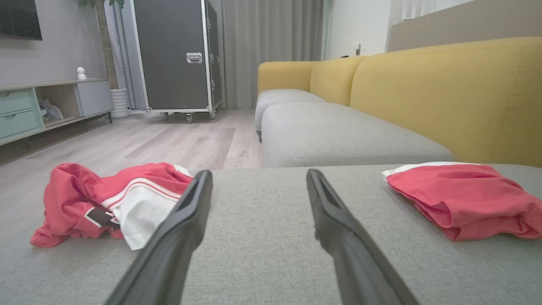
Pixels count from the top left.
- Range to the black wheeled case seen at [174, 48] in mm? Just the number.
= 2458
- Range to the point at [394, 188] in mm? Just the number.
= 372
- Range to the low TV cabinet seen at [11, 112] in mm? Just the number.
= 1505
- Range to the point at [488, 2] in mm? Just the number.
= 1046
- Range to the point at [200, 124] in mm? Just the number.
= 2639
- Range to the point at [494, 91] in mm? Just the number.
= 700
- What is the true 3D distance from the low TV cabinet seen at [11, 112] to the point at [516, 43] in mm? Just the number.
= 2609
